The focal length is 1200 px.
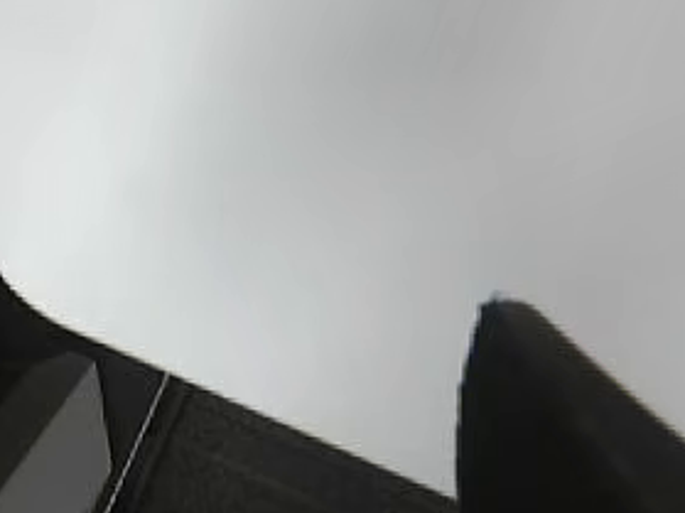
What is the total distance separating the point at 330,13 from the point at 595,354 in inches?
4.69

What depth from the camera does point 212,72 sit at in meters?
0.327

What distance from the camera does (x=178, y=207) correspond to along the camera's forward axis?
1.099 ft

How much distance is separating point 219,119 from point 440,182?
0.063m

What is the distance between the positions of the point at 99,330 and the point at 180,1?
9.6 centimetres

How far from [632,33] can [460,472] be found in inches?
8.89

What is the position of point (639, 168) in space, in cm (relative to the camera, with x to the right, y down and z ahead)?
(7.9, -2.4, 33.3)

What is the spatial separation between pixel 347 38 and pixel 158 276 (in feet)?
0.280

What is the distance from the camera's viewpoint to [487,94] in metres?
0.328

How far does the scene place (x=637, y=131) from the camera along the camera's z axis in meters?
0.331

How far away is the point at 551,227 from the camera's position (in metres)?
0.336

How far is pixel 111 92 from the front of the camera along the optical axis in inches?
12.91

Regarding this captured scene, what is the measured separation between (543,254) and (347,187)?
5.6cm

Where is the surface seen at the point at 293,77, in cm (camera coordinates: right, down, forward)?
(-1.3, -4.9, 32.7)

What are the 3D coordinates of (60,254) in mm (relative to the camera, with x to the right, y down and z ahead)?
(-80, 0, 337)

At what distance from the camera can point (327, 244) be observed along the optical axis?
0.337m

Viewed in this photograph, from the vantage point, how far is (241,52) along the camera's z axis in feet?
1.068

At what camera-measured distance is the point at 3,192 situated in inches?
13.13
